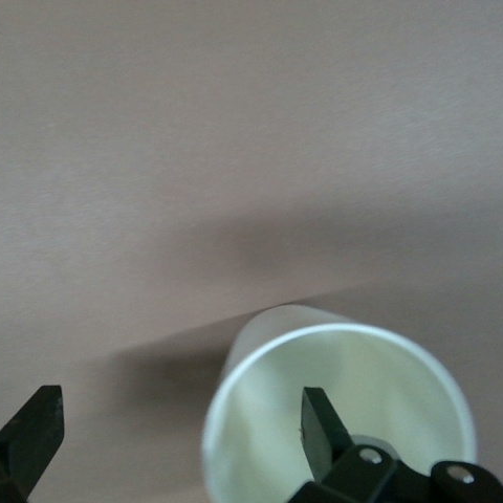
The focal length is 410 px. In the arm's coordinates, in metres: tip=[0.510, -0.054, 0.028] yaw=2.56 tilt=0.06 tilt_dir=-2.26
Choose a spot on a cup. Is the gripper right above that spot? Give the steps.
Cup: at (391, 393)
Spot straight below the gripper: (186, 380)
Offset right in the picture ≈ 0.092 m
Offset up in the picture ≈ -0.001 m
Picture right, in the arm's axes = (cos(yaw), sin(yaw)) = (cos(2.56), sin(2.56)) = (-0.836, 0.549)
Picture up, in the arm's axes = (-sin(yaw), cos(yaw)) = (-0.549, -0.836)
Move = offset right × picture right + offset up × picture up = 0.092 × (-0.836, 0.549) + (-0.001) × (-0.549, -0.836) = (-0.076, 0.051) m
Target = tip + move = (0.510, -0.054) + (-0.076, 0.051) = (0.434, -0.003) m
Distance to move = √((-0.076)² + 0.051²) = 0.092 m
Lined up (within 0.02 m)? 0.092 ≥ 0.02, so no
